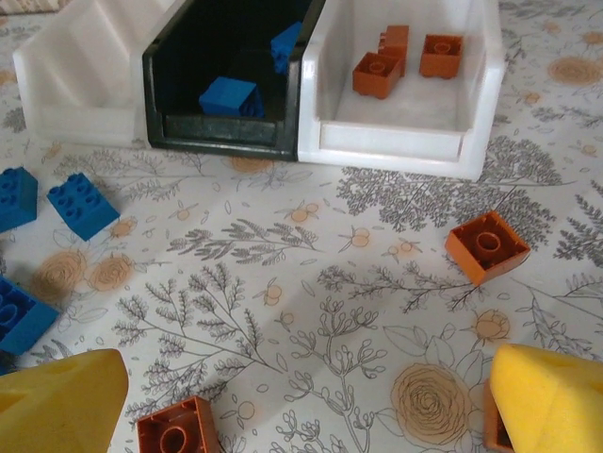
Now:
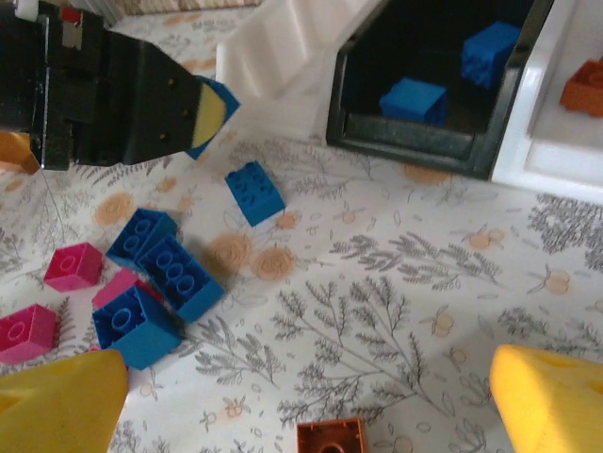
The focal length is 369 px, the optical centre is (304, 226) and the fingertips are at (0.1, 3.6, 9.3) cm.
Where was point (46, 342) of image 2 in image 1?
out of view
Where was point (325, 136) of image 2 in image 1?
[147, 139]
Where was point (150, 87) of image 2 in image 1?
out of view
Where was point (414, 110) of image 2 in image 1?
[228, 106]
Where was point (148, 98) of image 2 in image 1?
out of view
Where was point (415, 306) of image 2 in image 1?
[248, 284]
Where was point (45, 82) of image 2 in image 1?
out of view
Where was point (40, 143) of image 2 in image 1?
out of view
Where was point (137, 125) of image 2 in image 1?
out of view
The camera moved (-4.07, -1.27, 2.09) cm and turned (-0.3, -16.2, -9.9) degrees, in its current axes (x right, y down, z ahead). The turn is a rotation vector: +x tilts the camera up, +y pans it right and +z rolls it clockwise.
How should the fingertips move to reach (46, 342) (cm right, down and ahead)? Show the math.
In image 1: out of view, so can't triangulate
Depth ≈ 26.6 cm
Right of the camera ≈ -18.8 cm
Down from the camera ≈ 8.5 cm
Offset = (right, down, depth) − fingertips = (-18.8, 8.5, 26.6) − (0.1, 3.6, 9.3) = (-18.9, 4.9, 17.3) cm
If I closed now, would that point be between the fingertips? no
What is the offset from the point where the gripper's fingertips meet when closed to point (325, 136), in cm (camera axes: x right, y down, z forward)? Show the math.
In image 1: (147, 139)
Lens distortion: small
Without the rotation = (147, 139) rotated by (0.3, 16.2, 9.9) degrees = (275, 128)
Parallax in x = 275 − 325 = -50 px
Pixels from centre = 275 − 304 = -29 px
Depth = (focal length × move right − pixels from centre × move ahead) / parallax = (369 × (-4.07) − (-29) × 2.09) / (-50) = (-1501.83 − (-60.61)) / (-50) = -1441.22 / (-50) = 28.8 cm
Right of the camera = (x − centre x) × depth / focal length = (325 − 304) × 28.8 / 369 = 1.6 cm
Down from the camera = (y − centre y) × depth / focal length = (136 − 226) × 28.8 / 369 = -7.0 cm
Offset = (right, down, depth) − fingertips = (1.6, -7.0, 28.8) − (0.1, 3.6, 9.3) = (1.5, -10.6, 19.5) cm
If I closed now, would that point be between the fingertips? no
